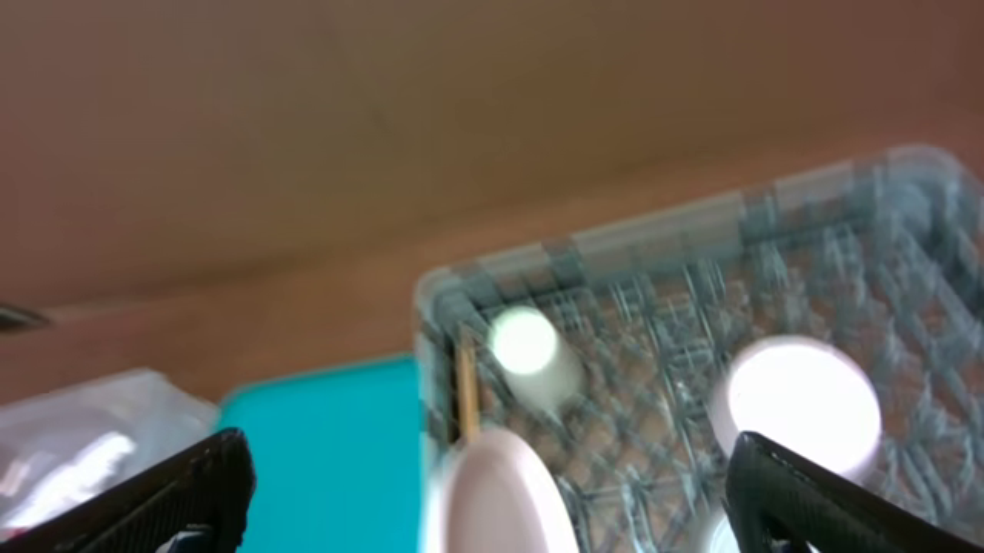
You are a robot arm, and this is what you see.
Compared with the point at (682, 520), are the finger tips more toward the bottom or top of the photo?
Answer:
The finger tips are nearer the top of the photo than the point at (682, 520).
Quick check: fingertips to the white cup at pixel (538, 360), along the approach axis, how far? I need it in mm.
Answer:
Close to 282 millimetres.
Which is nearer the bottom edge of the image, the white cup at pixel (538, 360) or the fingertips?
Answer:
The fingertips are nearer the bottom of the image than the white cup at pixel (538, 360).
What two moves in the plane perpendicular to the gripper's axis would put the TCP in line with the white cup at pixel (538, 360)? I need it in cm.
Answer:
Move the gripper 4.1 centimetres to the right and 16.9 centimetres down.
